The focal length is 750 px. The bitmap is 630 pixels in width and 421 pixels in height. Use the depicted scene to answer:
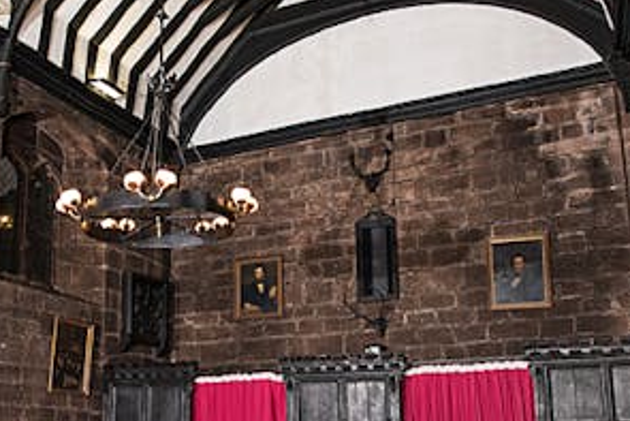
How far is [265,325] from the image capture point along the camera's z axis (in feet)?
36.9

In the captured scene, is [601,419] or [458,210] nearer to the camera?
[601,419]

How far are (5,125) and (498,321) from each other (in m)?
6.86

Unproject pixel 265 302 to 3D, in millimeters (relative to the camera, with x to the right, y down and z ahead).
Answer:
(-757, 1393, 11327)

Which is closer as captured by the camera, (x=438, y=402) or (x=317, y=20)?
(x=438, y=402)

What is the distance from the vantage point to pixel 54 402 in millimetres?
8755

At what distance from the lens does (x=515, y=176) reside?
35.1 ft

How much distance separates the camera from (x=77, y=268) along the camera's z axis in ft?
33.0

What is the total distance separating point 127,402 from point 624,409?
19.1ft

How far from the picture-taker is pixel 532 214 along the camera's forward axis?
10453 millimetres

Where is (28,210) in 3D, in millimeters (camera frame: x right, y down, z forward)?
(-3789, -18, 9601)

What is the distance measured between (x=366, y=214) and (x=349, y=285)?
3.47 ft

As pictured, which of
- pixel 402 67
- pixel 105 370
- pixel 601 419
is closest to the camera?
pixel 601 419

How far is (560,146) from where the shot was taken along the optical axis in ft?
34.7

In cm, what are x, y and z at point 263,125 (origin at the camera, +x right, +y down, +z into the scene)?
(-86, -133, 1223)

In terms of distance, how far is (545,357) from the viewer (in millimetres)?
8259

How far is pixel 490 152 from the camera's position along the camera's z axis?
429 inches

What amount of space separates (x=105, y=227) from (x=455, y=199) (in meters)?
5.58

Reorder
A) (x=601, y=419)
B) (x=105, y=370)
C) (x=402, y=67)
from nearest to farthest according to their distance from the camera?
(x=601, y=419), (x=105, y=370), (x=402, y=67)

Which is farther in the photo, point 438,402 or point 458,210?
point 458,210

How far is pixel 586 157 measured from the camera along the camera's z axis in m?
10.4

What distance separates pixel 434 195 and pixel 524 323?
84.4 inches

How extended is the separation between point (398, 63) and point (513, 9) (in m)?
1.64
